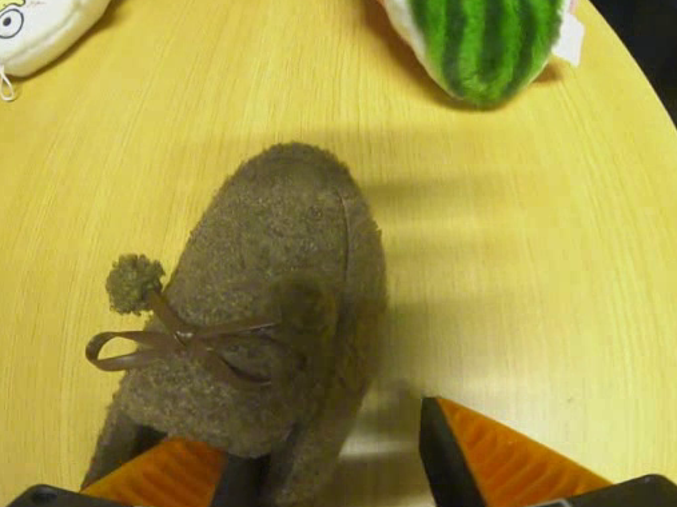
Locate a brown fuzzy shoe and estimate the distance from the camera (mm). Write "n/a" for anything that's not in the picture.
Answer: (269, 296), 134 millimeters
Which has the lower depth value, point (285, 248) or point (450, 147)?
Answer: Point (285, 248)
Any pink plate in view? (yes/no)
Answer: No
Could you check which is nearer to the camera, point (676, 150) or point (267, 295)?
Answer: Point (267, 295)
